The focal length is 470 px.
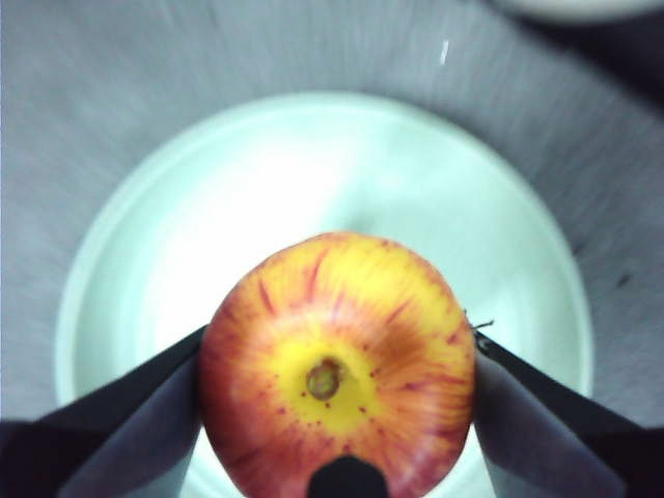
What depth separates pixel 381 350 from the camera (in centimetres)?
9.8

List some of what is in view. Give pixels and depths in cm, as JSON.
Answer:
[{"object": "apple", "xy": [337, 362], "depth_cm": 10.0}, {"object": "green plate", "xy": [311, 175], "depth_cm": 20.0}]

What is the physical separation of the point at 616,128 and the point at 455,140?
0.263 feet

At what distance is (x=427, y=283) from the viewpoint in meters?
0.11

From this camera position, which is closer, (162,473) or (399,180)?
(162,473)

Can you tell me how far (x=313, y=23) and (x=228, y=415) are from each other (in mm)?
174

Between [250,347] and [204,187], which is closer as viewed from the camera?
[250,347]

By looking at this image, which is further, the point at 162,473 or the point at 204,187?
the point at 204,187

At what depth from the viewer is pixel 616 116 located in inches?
8.24

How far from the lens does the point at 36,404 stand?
201 mm

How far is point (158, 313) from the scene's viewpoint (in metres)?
0.20

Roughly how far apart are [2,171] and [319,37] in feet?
0.49

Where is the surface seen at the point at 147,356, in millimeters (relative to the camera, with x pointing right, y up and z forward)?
(-79, -45, 194)

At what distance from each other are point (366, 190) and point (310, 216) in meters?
0.03

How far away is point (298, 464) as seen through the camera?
0.10m

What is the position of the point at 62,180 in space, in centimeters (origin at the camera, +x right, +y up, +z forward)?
(-12.0, 2.9, 20.4)

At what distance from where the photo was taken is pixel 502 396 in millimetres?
103

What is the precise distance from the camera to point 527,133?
20.8 centimetres
